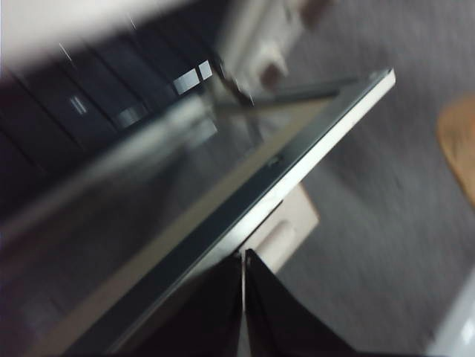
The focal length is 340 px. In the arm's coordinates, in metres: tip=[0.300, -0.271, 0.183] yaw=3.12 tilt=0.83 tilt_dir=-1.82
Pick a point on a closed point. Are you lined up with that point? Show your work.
Closed point: pixel (244, 260)
Where the gripper would land if lowered vertically: (242, 247)
Offset right in the image ≈ -0.005 m
Offset up in the image ≈ -0.010 m
Image right, in the arm's axes = (cos(yaw), sin(yaw)) = (cos(3.12), sin(3.12)) = (-1.000, 0.022)
Image up, in the arm's axes = (-sin(yaw), cos(yaw)) = (-0.022, -1.000)
Move = offset right × image right + offset up × image up = -0.005 × (-1.000, 0.022) + (-0.010) × (-0.022, -1.000) = (0.005, 0.010) m
New position = tip + move = (0.300, -0.271) + (0.005, 0.010) = (0.305, -0.261) m
Distance to move = √(0.005² + 0.010²) = 0.011 m
Lined up (within 0.02 m)? 0.011 < 0.02, so yes
